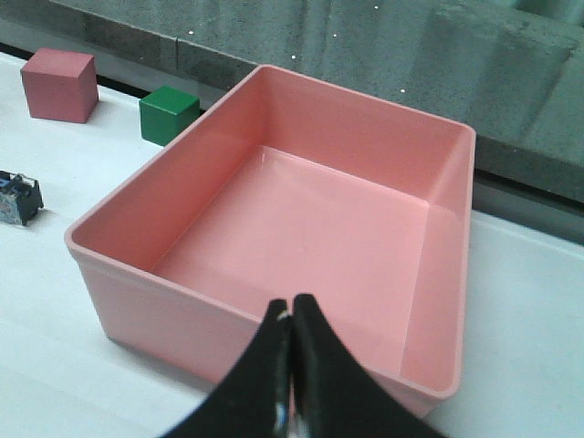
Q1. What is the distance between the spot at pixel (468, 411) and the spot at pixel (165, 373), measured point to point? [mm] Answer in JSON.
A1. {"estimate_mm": 223}

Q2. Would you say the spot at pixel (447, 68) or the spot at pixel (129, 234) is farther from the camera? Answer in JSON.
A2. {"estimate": "spot at pixel (447, 68)"}

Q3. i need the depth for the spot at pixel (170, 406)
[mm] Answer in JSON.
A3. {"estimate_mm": 297}

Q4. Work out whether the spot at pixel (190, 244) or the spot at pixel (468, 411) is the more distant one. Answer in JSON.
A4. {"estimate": "spot at pixel (190, 244)"}

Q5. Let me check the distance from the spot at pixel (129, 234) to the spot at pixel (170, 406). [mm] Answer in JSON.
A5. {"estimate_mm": 121}

